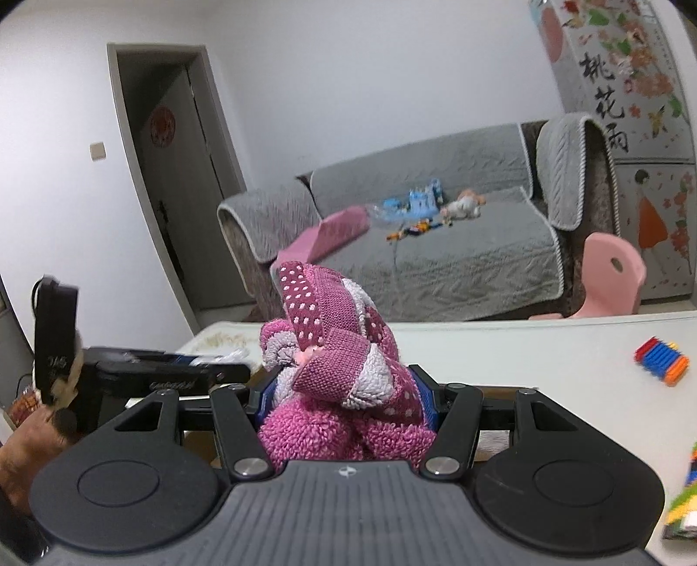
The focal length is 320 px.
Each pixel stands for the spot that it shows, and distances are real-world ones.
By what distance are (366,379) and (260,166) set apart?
217.7 centimetres

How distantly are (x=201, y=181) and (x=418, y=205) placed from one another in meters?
1.574

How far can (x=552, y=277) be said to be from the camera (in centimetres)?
88.4

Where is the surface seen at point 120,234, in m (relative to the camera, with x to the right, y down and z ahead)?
(-1.118, -0.309, 1.301)

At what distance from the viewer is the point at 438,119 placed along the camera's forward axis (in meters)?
1.425

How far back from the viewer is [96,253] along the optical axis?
1186 mm

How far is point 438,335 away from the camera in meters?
0.436

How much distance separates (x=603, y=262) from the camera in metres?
0.565

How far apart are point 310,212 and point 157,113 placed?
160.1 cm

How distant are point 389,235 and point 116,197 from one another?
1345mm

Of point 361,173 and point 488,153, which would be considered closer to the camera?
point 488,153

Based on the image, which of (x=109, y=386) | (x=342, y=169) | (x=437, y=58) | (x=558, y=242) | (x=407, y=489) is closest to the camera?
(x=407, y=489)

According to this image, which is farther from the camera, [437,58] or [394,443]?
[437,58]

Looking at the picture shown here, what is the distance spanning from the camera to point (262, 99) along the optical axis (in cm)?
175.1

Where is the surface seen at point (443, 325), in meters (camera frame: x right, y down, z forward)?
(0.140, 0.041, 0.456)

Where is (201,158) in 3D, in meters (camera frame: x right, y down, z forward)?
(-1.023, -0.981, 1.984)

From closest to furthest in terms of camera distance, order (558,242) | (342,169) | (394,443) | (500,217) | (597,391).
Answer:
(394,443) → (597,391) → (558,242) → (500,217) → (342,169)

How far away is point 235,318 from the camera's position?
2226mm

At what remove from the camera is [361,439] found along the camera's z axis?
0.096 metres

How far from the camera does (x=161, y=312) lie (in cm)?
150.8

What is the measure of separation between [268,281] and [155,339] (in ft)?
2.278

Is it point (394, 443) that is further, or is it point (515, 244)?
point (515, 244)

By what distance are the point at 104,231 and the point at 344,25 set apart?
167.2 centimetres
